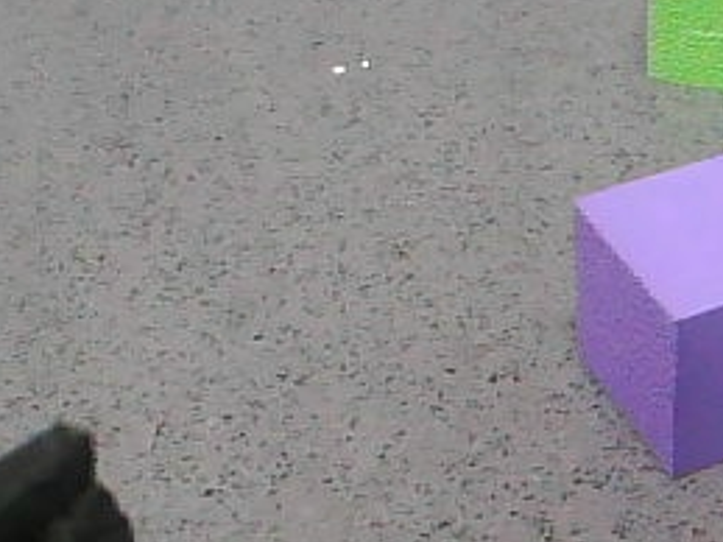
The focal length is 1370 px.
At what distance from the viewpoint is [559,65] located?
563mm

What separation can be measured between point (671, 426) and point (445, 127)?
20.3 cm

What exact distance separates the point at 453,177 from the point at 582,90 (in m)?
0.08

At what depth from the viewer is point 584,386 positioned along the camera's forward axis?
41.0 cm

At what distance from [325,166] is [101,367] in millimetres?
122

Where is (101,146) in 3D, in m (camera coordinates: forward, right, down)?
(0.550, -0.099, -0.048)

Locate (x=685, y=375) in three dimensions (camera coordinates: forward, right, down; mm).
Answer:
(352, 84, 28)

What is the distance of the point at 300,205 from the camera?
504 millimetres

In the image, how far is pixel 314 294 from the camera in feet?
1.51

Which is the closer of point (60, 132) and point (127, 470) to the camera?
point (127, 470)

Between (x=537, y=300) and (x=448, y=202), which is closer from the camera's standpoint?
(x=537, y=300)

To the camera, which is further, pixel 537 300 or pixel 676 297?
pixel 537 300

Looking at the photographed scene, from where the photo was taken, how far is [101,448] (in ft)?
1.37

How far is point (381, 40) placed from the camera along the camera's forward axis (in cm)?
59.6

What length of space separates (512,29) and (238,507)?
10.99 inches

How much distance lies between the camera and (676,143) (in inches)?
19.97

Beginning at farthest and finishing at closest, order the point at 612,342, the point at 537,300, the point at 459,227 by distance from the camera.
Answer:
1. the point at 459,227
2. the point at 537,300
3. the point at 612,342

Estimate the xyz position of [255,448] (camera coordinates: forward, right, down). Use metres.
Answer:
(0.409, -0.030, 0.051)

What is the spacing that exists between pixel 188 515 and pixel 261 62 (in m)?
0.25

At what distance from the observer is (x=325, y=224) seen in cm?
49.2

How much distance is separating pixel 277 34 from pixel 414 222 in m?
0.16

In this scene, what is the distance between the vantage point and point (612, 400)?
1.324 ft

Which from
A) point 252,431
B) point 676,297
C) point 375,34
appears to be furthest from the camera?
point 375,34
